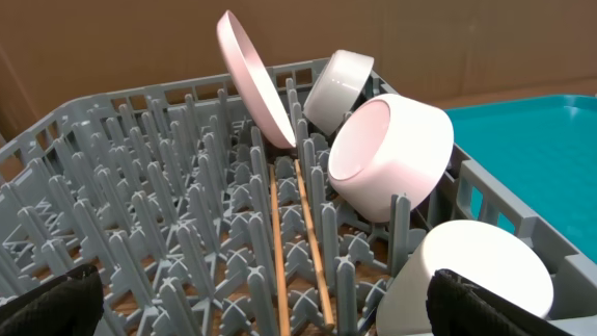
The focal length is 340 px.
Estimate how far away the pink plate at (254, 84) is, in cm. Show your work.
Real span ≈ 16.0 cm
Edges: (221, 18), (285, 148)
Span in pixels = √((285 − 221)² + (148 − 18)²) = 145 px
Depth = focal length × real span ÷ span in pixels = 340 × 16.0 ÷ 145 = 37.5 cm
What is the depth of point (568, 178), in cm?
35.9
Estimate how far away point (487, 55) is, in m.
0.563
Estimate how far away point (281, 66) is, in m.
0.556
